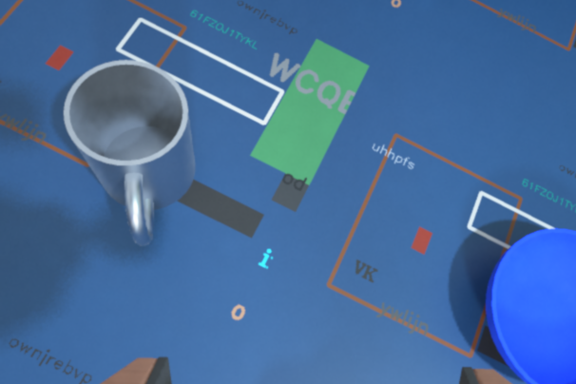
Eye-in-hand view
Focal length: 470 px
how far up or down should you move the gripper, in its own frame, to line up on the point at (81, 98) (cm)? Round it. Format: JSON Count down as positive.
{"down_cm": -2}
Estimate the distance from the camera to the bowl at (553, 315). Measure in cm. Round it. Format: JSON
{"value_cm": 37}
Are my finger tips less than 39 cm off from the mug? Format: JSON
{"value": true}
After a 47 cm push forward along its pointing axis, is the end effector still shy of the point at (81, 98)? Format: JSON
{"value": false}
